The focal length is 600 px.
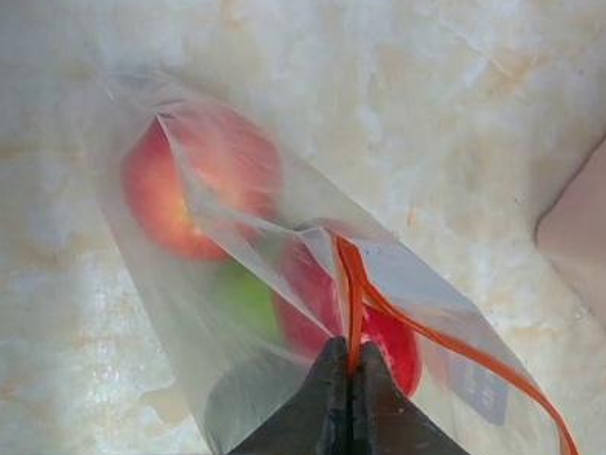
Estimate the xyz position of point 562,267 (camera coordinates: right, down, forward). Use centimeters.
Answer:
(19.8, 3.0, 44.6)

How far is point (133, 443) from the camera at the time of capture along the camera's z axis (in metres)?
0.36

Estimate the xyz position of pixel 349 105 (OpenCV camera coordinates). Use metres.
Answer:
(0.030, -0.076, 0.387)

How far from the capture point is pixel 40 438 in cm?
34.3

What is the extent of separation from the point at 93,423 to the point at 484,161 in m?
0.31

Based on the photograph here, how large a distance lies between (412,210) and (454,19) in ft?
0.43

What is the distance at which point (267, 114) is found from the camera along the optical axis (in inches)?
14.55

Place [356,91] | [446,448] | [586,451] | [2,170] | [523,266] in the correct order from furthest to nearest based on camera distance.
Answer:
1. [586,451]
2. [523,266]
3. [356,91]
4. [2,170]
5. [446,448]

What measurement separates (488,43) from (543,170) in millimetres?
104

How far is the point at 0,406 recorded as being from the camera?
33.4cm

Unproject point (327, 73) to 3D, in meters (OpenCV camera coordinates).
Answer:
(0.016, -0.094, 0.380)

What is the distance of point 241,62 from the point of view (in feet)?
1.18

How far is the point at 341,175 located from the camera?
39.1cm

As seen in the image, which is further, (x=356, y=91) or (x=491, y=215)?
(x=491, y=215)

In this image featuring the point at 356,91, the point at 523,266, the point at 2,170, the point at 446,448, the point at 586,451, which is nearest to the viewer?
the point at 446,448

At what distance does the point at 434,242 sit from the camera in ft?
1.38

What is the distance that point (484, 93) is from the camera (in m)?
0.42

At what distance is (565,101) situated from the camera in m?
0.45

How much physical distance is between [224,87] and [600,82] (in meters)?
0.29

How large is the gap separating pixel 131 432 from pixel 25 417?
0.193 feet

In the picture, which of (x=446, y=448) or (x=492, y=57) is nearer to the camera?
(x=446, y=448)

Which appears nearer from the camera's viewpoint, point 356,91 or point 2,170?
point 2,170

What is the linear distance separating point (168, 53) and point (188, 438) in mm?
229
